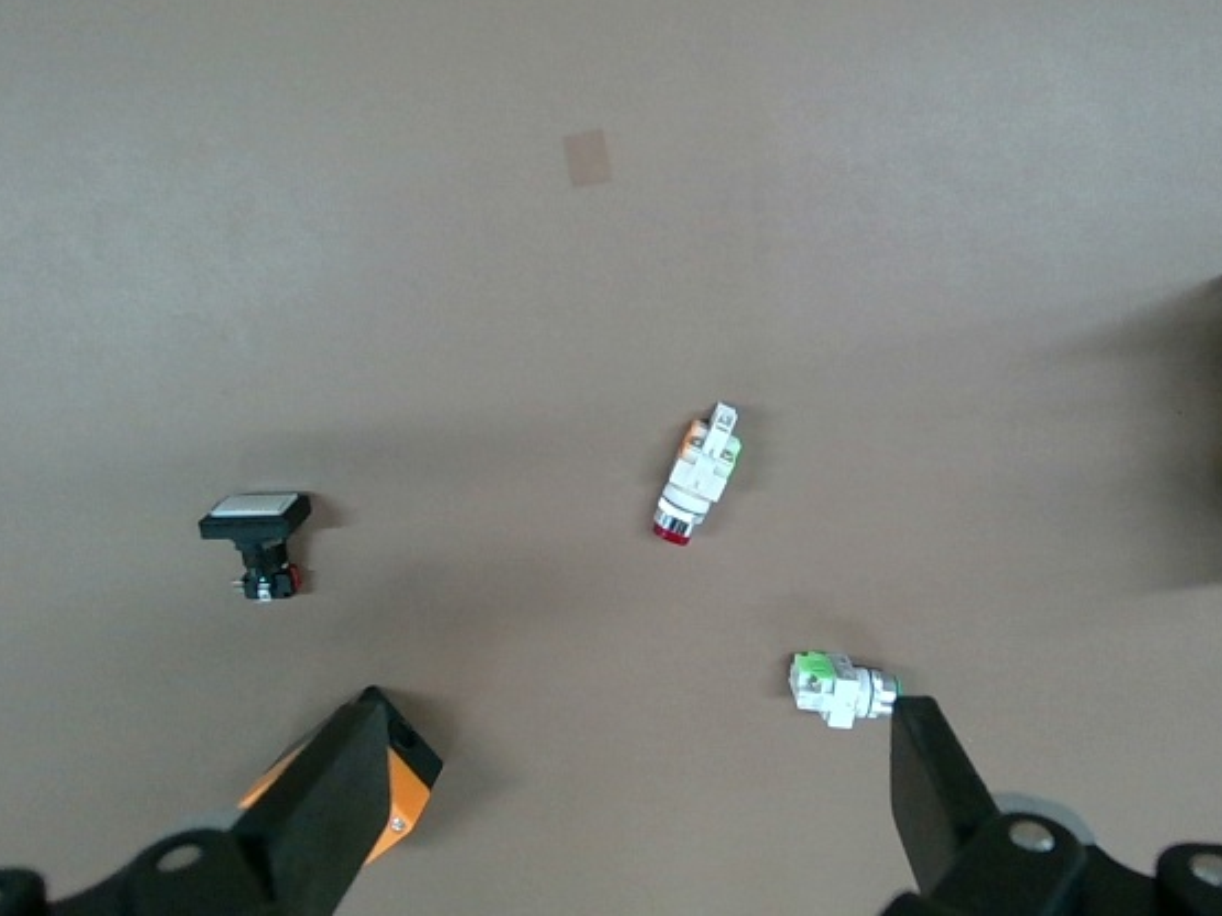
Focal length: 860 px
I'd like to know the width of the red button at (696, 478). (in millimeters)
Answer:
32 millimeters
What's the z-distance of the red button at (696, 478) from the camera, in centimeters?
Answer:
47.1 centimeters
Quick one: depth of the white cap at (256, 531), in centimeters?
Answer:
47.1 centimeters
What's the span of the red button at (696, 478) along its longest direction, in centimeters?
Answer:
8.4 centimeters
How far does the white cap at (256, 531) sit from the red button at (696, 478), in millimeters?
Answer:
246 millimeters
